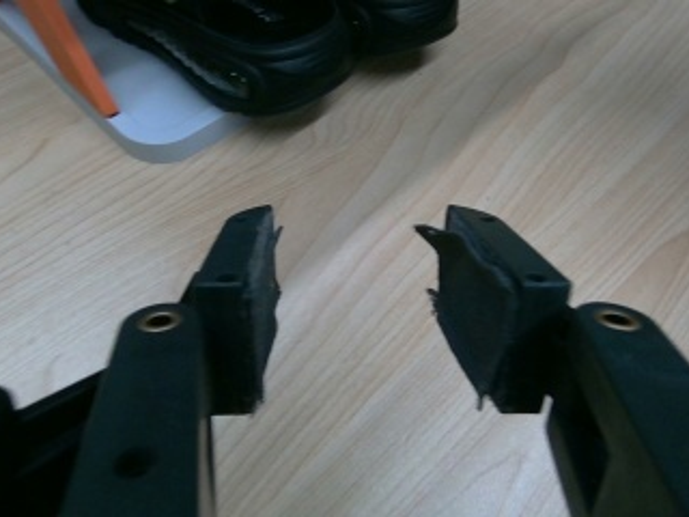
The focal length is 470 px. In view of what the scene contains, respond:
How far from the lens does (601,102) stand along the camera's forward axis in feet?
0.893

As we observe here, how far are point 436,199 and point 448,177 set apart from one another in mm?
16

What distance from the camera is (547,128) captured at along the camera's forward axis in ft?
0.836

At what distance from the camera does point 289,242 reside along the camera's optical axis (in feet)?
0.646

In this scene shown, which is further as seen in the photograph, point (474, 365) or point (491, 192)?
point (491, 192)

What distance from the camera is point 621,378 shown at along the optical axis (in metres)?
0.064

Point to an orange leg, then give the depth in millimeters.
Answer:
[69, 54], 187 millimeters

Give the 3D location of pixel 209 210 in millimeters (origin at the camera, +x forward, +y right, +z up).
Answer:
(200, -58, 21)

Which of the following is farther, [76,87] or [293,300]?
[76,87]

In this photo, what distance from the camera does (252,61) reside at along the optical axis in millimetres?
195

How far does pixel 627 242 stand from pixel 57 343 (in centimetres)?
24.4

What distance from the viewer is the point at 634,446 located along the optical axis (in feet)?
0.184

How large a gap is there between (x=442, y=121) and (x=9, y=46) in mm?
229

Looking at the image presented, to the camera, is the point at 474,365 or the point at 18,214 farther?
the point at 18,214

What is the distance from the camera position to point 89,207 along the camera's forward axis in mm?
192

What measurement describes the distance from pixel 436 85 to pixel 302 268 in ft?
0.460

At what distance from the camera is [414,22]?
0.236 m

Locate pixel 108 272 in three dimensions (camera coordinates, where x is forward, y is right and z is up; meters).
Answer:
(0.179, -0.092, -0.005)
